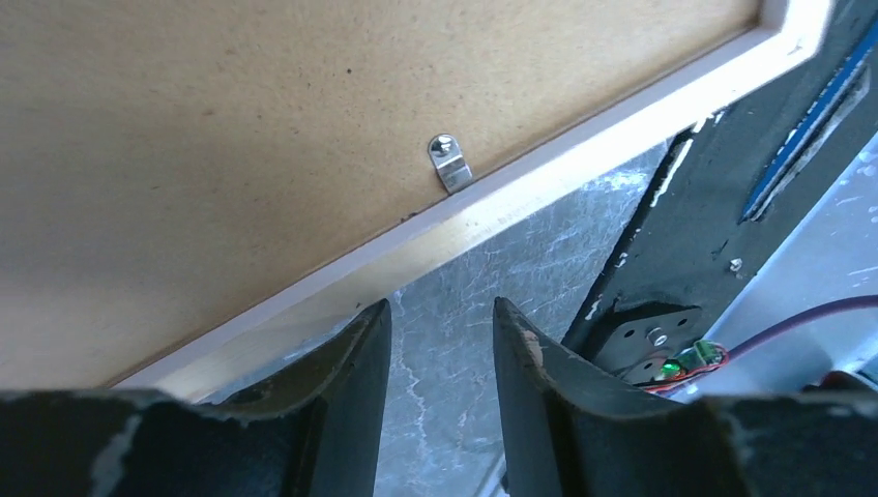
Are my fingertips within 6 centimetres of the brown backing board at (221, 124)? No.
